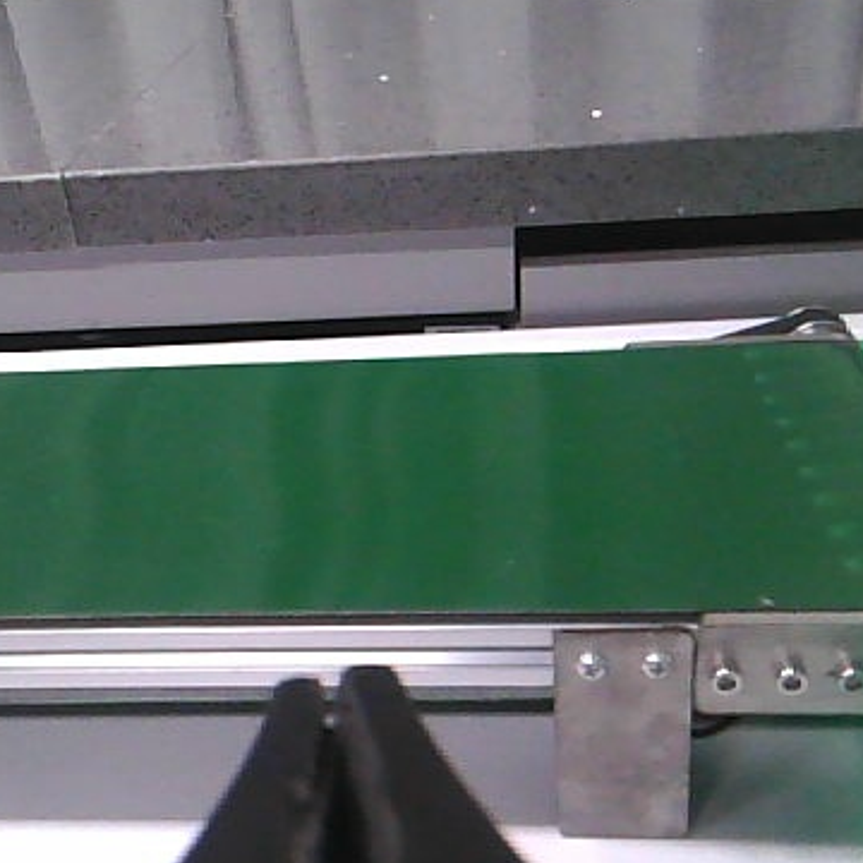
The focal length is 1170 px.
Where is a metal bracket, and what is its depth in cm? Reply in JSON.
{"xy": [624, 677], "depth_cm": 28.7}
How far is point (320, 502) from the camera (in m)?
0.343
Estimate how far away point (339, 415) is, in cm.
38.7
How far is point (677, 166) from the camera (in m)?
0.535
